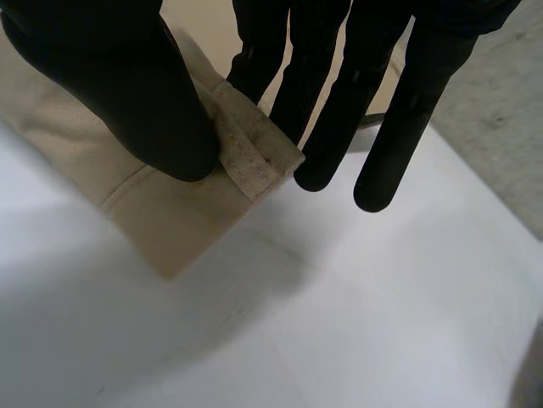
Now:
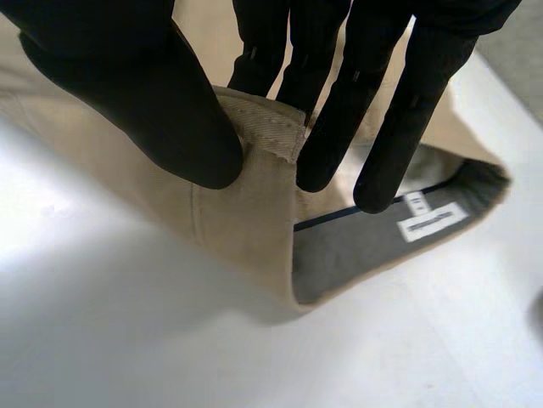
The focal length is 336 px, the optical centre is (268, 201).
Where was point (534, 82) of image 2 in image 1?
[451, 129]
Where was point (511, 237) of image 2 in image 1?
[453, 307]
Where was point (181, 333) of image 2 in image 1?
out of view
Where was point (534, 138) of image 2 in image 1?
[459, 183]
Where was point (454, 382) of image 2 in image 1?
out of view
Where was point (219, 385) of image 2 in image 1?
out of view
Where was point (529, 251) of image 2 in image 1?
[476, 322]
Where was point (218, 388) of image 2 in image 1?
out of view
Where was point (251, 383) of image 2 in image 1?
out of view
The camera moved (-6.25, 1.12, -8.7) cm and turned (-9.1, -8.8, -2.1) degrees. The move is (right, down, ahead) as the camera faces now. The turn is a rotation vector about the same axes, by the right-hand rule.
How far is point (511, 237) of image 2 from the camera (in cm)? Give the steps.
Same point in image 1: (453, 307)
Lens distortion: small
Without the rotation = (453, 307) rotated by (9.1, 8.8, 2.1) degrees = (514, 266)
Disparity in y = 266 - 237 = 29 px
Pixels from centre = 266 - 201 = 65 px
Depth = (focal length · move down - pixels from centre · move ahead) / disparity = (336 · 1.12 - 65 · (-8.7)) / 29 = (376.32 - (-565.5)) / 29 = 941.82 / 29 = 32.5 cm
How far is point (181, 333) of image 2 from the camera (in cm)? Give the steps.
Same point in image 1: out of view, so can't triangulate
Depth ≈ 19.9 cm
